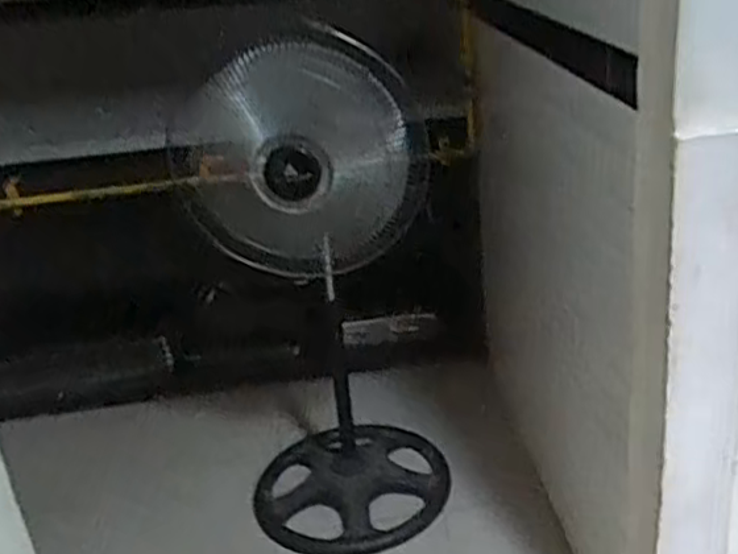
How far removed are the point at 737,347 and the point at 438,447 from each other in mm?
1040

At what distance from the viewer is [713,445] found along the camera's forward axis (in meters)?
1.214

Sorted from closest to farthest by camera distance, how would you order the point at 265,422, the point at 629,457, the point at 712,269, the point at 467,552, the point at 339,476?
the point at 712,269 < the point at 629,457 < the point at 467,552 < the point at 339,476 < the point at 265,422

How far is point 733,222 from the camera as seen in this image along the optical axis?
105.6cm

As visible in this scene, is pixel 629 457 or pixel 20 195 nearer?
pixel 629 457

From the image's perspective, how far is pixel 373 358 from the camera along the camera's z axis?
2472mm

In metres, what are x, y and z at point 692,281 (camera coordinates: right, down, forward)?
(0.438, 0.006, 1.088)

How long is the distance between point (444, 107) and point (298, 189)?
64.9cm

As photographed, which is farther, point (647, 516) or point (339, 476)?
point (339, 476)

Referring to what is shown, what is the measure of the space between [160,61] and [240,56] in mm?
159

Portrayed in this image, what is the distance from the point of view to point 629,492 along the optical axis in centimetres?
147.4

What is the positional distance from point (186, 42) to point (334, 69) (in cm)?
25.7

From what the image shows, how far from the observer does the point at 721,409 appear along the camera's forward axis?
47.27 inches

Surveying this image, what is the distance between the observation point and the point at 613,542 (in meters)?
1.511

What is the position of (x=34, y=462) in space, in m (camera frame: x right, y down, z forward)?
(-0.802, 0.447, 2.056)

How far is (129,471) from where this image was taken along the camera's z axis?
81.19 inches

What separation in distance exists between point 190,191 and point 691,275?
107.3 centimetres

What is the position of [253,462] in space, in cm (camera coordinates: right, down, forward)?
(-28.0, 45.3, 204.2)

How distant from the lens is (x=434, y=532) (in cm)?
186.8

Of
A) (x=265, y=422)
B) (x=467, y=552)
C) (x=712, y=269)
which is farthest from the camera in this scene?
(x=265, y=422)

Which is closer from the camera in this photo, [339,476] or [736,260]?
[736,260]

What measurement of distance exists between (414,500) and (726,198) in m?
1.195

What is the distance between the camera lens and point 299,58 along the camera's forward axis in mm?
1438
